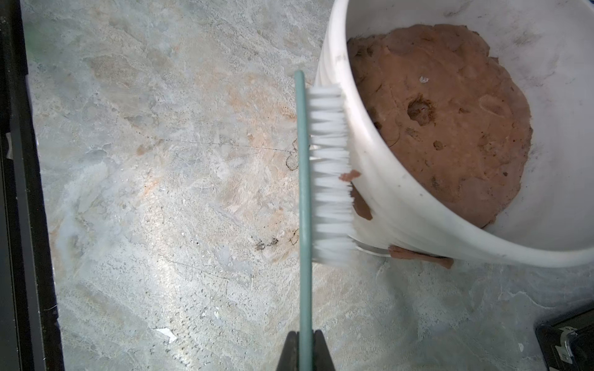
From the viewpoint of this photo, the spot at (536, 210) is 14 centimeters away.
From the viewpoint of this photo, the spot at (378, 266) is 25 centimeters away.
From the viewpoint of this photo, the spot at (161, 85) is 25 centimeters away.
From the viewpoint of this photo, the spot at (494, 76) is 16 centimeters away.
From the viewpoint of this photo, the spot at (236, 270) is 23 centimeters away.
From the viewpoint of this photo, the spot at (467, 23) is 16 centimeters away.
